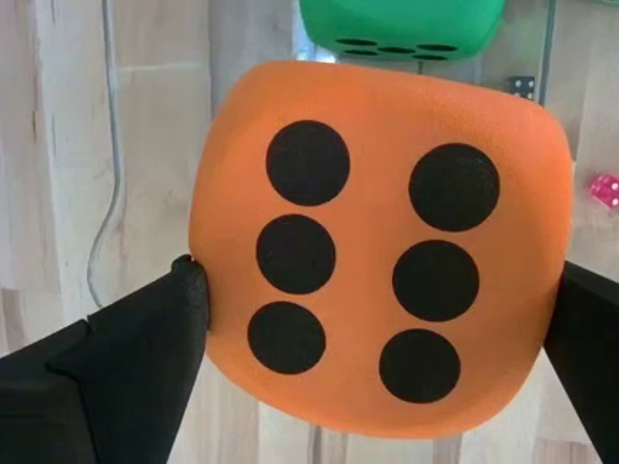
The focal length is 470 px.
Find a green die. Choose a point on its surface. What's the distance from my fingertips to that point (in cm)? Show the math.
Where the fingertips would meet: pixel (381, 287), depth ≈ 10.9 cm
Green die: pixel (395, 4), depth ≈ 16.5 cm
Ahead = object depth − fingertip depth = 16.5 − 10.9 = 5.6 cm
Right of the fingertips ≈ 1.1 cm
Down from the fingertips ≈ -9.0 cm
Straight-line distance = √(ahead² + right² + down²) = √(5.6² + 1.1² + (-9.0)²) = 10.7 cm
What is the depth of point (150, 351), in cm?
7.7
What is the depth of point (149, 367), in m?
0.076
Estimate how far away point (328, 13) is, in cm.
17.3
